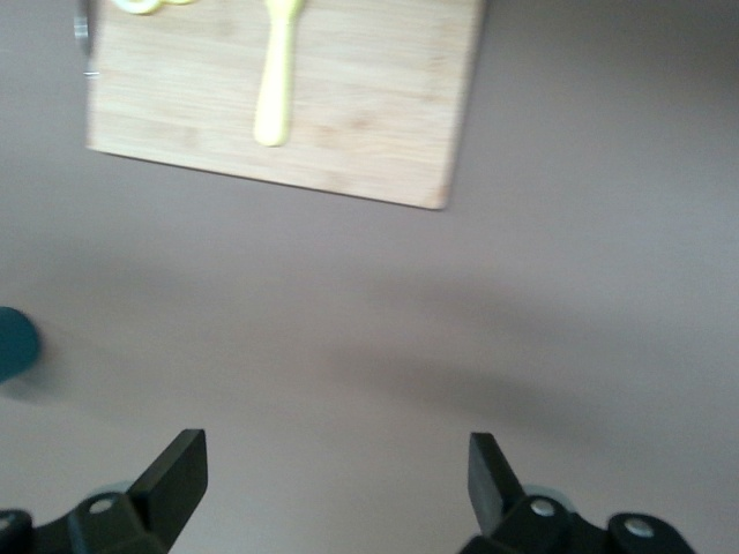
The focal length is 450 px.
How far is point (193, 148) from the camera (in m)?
0.407
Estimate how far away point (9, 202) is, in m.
0.440
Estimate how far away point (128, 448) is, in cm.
48.0
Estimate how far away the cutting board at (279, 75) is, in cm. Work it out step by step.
Physical size ≈ 33.3 cm
Opposite edges: (96, 46), (463, 105)
Size in pixels = √((463 − 96)² + (105 − 46)²) = 372 px
Distance from the camera = focal length × physical size ÷ size in pixels = 450 × 33.3 ÷ 372 = 40.3 cm
